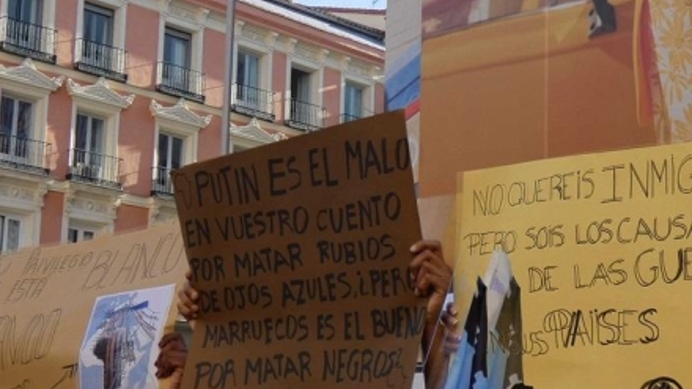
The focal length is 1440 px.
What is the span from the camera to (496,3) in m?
15.8

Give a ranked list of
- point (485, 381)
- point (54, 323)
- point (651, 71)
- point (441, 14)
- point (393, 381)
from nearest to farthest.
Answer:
point (485, 381)
point (393, 381)
point (54, 323)
point (651, 71)
point (441, 14)

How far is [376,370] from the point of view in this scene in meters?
3.37

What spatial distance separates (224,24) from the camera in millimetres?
34723

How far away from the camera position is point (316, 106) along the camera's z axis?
36.8 metres

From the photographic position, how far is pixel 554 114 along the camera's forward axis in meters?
14.7

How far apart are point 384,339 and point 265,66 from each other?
32.6 m

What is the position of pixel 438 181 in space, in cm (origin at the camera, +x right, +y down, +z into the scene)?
(100, -14, 1562)

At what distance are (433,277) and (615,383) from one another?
1.82 ft

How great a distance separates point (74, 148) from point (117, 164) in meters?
1.15

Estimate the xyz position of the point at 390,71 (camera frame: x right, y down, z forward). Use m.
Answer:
(0.58, -1.58, 18.54)

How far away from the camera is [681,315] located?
2856mm

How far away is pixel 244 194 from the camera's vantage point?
150 inches

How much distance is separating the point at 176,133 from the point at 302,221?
30.7 meters

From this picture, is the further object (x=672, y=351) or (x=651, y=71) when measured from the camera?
(x=651, y=71)

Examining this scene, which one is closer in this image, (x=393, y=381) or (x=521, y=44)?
(x=393, y=381)

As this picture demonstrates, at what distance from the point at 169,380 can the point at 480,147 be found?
11.4 meters

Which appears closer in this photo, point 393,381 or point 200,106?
point 393,381

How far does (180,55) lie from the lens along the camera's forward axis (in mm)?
34384

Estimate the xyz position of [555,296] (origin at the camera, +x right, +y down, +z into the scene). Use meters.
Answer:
(0.45, 0.22, 3.09)

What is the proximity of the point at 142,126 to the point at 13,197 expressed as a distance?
3.80 metres

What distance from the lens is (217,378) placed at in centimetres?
381

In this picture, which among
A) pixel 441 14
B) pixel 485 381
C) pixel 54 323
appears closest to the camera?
pixel 485 381
